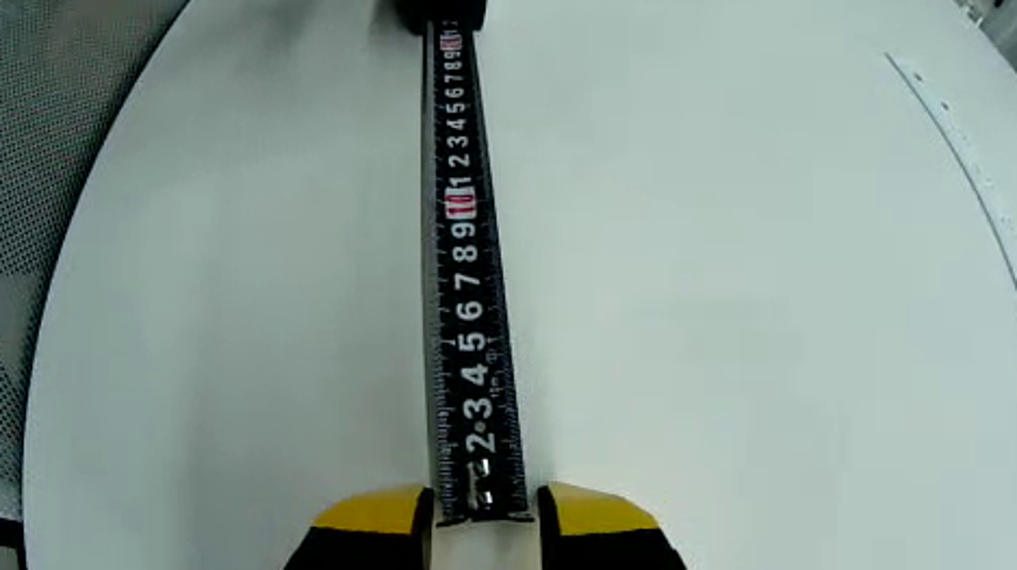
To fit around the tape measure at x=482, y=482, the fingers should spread twenty-four millimetres.
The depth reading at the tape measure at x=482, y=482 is one hundred fourteen millimetres.
